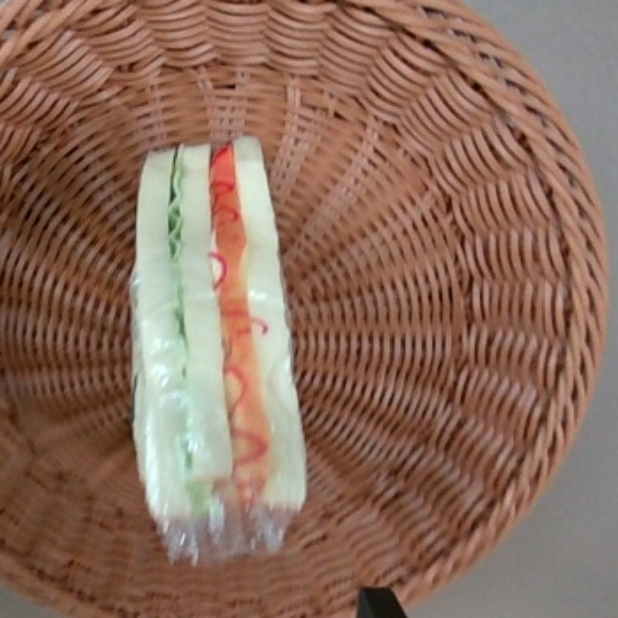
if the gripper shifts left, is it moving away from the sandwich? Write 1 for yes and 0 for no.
1

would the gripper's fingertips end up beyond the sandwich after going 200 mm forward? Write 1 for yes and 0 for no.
1

